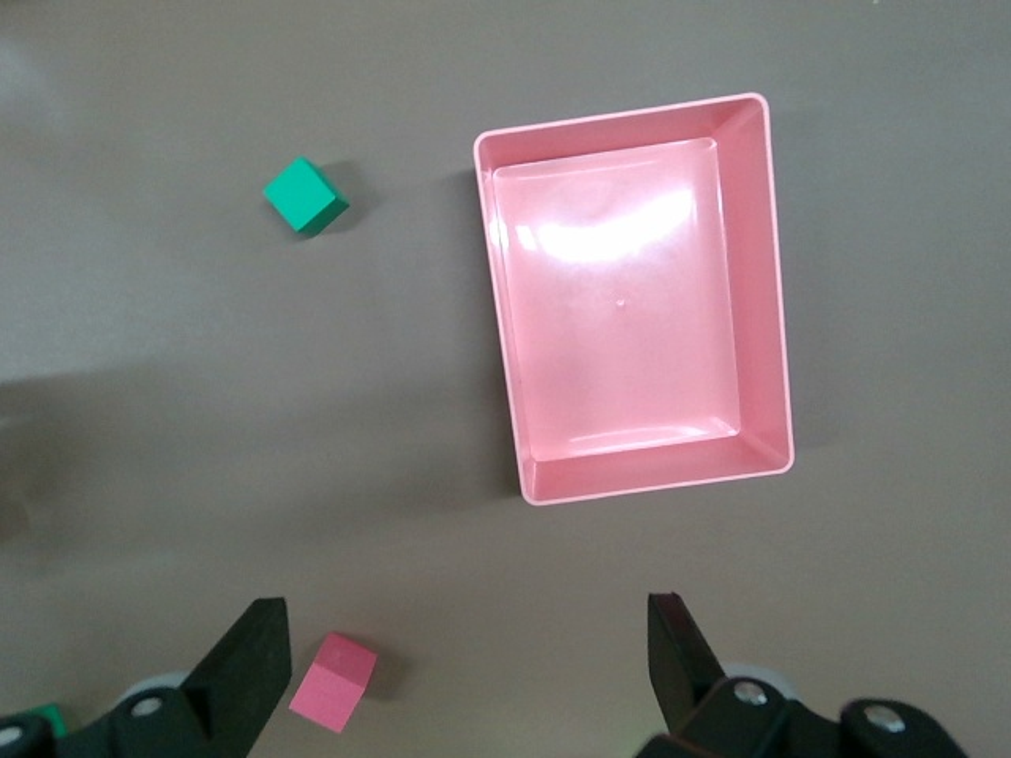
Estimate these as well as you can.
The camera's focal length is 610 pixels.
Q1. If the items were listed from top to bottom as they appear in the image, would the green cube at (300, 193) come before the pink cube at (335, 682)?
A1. yes

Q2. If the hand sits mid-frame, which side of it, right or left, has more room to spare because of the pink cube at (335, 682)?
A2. right

